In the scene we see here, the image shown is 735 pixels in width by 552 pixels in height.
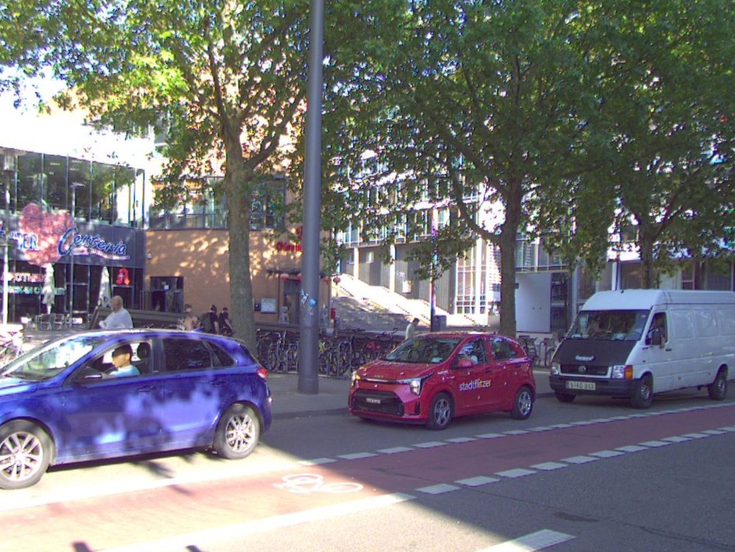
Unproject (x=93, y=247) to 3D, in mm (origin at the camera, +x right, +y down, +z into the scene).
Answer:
(-16371, -1675, 42403)

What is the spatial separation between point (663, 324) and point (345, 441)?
10.1 m

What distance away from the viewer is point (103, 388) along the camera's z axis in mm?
7043

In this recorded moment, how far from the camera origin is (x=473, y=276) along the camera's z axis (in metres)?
74.7

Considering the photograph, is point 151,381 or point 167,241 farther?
point 167,241

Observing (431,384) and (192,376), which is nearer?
(192,376)

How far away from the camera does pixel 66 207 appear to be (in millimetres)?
41108

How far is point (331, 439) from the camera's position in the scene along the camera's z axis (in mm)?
9764

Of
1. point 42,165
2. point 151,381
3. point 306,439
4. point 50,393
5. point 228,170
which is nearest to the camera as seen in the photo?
point 50,393

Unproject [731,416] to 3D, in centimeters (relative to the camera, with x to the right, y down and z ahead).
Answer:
(634, 242, 1389)

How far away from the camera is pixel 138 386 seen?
24.0 ft

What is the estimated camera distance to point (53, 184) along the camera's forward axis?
168 ft

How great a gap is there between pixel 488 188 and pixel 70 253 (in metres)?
23.5

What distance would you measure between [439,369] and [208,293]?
34.1 metres

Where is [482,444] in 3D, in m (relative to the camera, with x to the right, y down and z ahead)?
(1.47, 2.11, 9.72)

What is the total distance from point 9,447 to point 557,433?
7.64m

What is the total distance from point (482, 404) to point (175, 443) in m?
5.98

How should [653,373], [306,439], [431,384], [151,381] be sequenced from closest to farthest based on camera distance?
1. [151,381]
2. [306,439]
3. [431,384]
4. [653,373]

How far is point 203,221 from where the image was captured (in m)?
44.2

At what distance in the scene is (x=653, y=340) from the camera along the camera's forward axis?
16.1 metres

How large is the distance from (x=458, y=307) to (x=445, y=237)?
148 feet

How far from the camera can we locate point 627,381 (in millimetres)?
15533

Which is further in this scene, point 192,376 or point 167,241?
point 167,241
